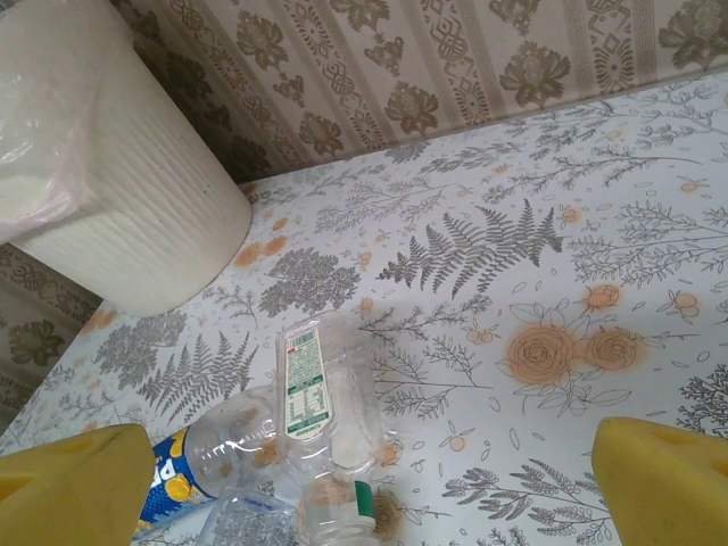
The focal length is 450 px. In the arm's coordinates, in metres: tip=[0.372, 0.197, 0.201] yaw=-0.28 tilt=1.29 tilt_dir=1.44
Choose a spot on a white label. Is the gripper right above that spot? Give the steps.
White label: at (307, 395)
Where the gripper would land: below the picture
Error right in the picture ≈ -0.105 m
Error up in the picture ≈ 0.105 m
Picture right, in the arm's axes = (cos(yaw), sin(yaw)) = (cos(-0.28), sin(-0.28)) = (0.961, -0.276)
Picture up, in the arm's axes = (-sin(yaw), cos(yaw)) = (0.276, 0.961)
Move = error right · picture right + error up · picture up = -0.105 · (0.961, -0.276) + 0.105 · (0.276, 0.961) = (-0.072, 0.130) m
Goal = tip + move = (0.372, 0.197) + (-0.072, 0.130) = (0.300, 0.327) m
Distance to move = √((-0.072)² + 0.130²) = 0.149 m
Lined up (within 0.02 m)? 0.149 ≥ 0.02, so no
